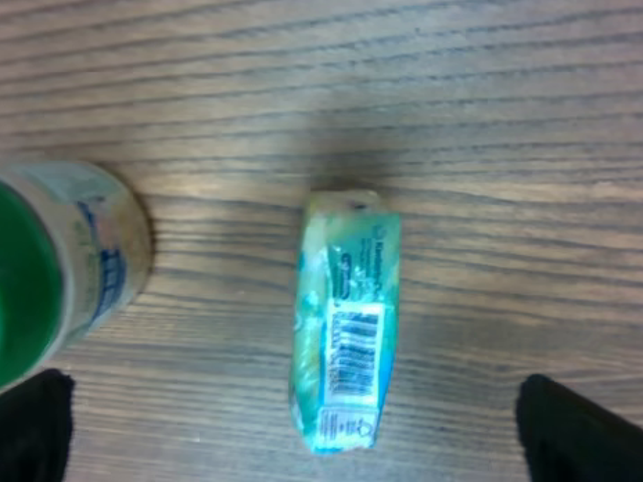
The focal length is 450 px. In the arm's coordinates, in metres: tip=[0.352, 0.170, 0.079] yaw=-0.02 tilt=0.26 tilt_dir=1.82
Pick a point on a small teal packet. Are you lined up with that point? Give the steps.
Small teal packet: at (348, 258)
Spot straight below the gripper: (313, 339)
Gap right in the image ≈ 0.010 m
Gap up in the image ≈ 0.022 m
Image right, in the arm's axes = (cos(yaw), sin(yaw)) = (cos(-0.02), sin(-0.02)) = (1.000, -0.020)
Image up, in the arm's axes = (-sin(yaw), cos(yaw)) = (0.020, 1.000)
Move = gap right × image right + gap up × image up = 0.010 × (1.000, -0.020) + 0.022 × (0.020, 1.000) = (0.010, 0.022) m
Target = tip + move = (0.352, 0.170) + (0.010, 0.022) = (0.362, 0.192) m
Distance to move = √(0.010² + 0.022²) = 0.024 m
Lined up (within 0.02 m)? 0.024 ≥ 0.02, so no
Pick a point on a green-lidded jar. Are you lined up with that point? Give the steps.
Green-lidded jar: at (10, 241)
Spot straight below the gripper: (313, 339)
Gap right in the image ≈ -0.074 m
Gap up in the image ≈ 0.029 m
Image right, in the arm's axes = (cos(yaw), sin(yaw)) = (cos(-0.02), sin(-0.02)) = (1.000, -0.020)
Image up, in the arm's axes = (-sin(yaw), cos(yaw)) = (0.020, 1.000)
Move = gap right × image right + gap up × image up = -0.074 × (1.000, -0.020) + 0.029 × (0.020, 1.000) = (-0.073, 0.030) m
Target = tip + move = (0.352, 0.170) + (-0.073, 0.030) = (0.279, 0.200) m
Distance to move = √((-0.073)² + 0.030²) = 0.079 m
Lined up (within 0.02 m)? 0.079 ≥ 0.02, so no
